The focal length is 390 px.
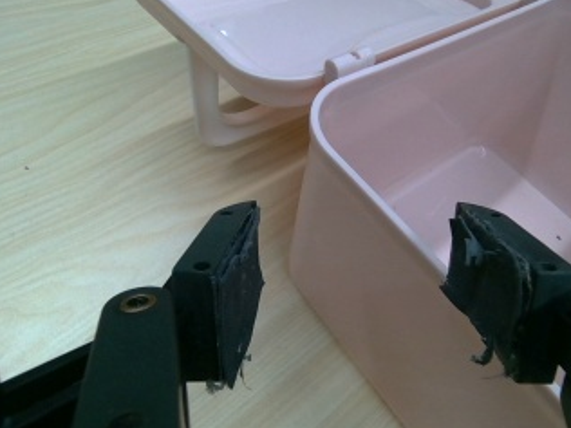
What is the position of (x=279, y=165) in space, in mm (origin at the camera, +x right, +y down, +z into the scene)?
(-4, -35, 284)

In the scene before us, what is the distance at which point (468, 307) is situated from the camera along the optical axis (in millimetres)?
90

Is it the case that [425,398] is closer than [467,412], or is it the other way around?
[467,412]

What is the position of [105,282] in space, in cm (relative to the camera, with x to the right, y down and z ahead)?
(-9.9, 3.8, 22.9)

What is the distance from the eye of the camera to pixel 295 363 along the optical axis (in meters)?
0.213

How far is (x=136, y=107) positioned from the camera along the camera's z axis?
0.301 meters

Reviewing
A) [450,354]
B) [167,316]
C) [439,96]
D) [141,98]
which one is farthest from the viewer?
[141,98]

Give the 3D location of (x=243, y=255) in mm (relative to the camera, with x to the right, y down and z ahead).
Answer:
(-9, 9, 85)

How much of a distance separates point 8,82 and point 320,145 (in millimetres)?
276

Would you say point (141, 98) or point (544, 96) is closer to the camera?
point (544, 96)

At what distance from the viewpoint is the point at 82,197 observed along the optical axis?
0.256m

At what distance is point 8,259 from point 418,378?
22.5 centimetres

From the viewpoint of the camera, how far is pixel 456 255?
0.308 ft

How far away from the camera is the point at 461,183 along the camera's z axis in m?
0.286

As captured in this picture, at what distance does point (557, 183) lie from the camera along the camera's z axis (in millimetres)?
276

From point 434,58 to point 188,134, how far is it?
0.584 ft

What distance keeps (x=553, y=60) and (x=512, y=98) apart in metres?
0.034

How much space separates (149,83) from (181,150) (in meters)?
0.073

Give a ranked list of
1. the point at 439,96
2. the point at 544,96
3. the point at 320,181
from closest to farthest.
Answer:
the point at 320,181 → the point at 439,96 → the point at 544,96

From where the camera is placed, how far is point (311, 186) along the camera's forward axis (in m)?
0.164

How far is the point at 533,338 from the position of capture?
0.233 feet

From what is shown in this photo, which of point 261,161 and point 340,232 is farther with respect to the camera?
point 261,161

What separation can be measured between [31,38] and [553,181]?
1.385 ft
